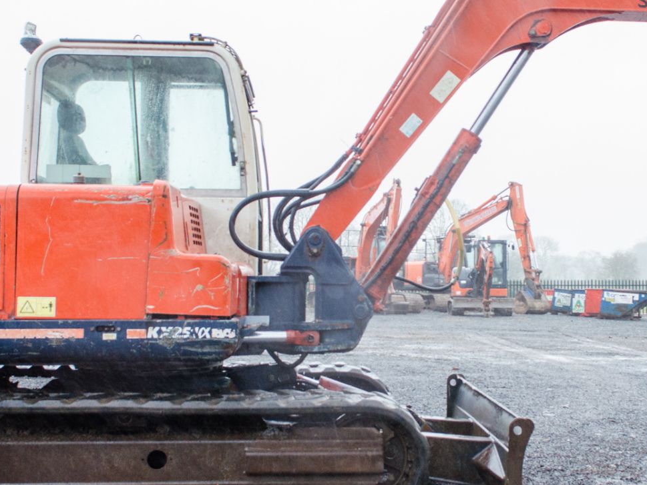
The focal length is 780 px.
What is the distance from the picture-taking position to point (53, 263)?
407 centimetres

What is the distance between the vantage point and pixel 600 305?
2575 centimetres

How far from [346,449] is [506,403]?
4.00 meters

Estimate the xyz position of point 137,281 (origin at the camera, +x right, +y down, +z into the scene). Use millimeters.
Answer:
(-934, 194, 4050)

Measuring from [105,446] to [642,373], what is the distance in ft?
27.4

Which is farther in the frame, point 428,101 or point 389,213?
point 389,213

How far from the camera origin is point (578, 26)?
5.03 m

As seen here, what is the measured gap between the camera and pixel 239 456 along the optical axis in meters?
4.14

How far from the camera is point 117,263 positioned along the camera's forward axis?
406 cm

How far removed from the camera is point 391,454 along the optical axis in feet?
14.1

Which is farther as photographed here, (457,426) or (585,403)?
(585,403)

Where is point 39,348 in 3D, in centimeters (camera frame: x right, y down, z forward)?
(-141, 53, 406)

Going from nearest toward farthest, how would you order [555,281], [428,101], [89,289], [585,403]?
[89,289] → [428,101] → [585,403] → [555,281]

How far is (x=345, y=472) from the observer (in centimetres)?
412

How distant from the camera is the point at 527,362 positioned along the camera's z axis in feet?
38.8

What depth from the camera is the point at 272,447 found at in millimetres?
4141

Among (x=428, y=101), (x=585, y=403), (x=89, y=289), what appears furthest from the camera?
(x=585, y=403)

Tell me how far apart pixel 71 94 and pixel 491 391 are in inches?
226

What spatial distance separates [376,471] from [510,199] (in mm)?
25006

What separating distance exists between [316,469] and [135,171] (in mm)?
1988

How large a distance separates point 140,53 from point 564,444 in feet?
13.6

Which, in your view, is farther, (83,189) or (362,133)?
(362,133)

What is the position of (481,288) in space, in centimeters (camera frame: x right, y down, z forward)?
(584, 170, 2843)
